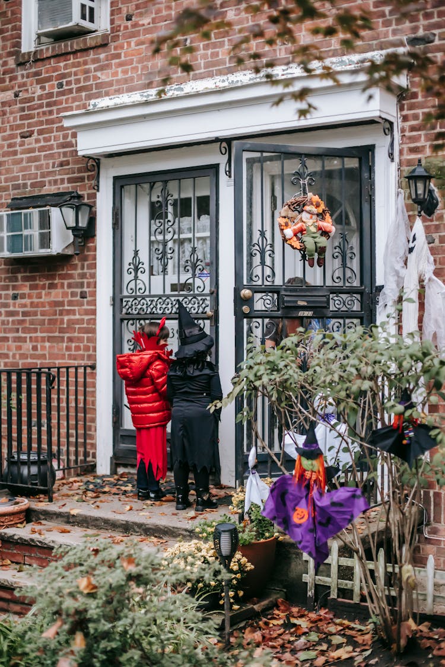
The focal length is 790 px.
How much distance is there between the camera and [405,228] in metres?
5.51

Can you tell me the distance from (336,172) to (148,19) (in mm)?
2396

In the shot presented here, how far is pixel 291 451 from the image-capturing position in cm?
536

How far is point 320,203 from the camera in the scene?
5.70m

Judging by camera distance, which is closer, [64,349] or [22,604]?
[22,604]

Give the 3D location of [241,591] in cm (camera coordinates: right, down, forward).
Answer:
(11, 156, 480)

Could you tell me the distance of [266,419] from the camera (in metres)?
6.36

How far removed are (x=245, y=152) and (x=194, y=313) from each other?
1658 millimetres

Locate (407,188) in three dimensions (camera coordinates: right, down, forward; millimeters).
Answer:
(1325, -1035, 5668)

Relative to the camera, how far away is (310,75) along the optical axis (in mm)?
3248

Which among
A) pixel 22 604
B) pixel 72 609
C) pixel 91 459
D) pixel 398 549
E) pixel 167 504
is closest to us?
pixel 72 609

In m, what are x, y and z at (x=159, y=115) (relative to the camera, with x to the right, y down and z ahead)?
(-0.54, -1.85, 6.74)

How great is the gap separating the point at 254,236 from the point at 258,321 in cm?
68

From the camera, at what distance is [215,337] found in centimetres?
685

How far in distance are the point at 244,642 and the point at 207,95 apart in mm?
4155

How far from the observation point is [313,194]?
5887mm

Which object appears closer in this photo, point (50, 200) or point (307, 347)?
point (307, 347)

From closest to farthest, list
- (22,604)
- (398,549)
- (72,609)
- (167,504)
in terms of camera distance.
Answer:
1. (72,609)
2. (398,549)
3. (22,604)
4. (167,504)

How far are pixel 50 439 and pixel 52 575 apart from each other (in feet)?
11.1

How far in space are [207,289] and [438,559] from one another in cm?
294

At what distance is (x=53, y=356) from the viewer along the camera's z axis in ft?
25.4

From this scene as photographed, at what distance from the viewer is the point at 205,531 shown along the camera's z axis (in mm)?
5098
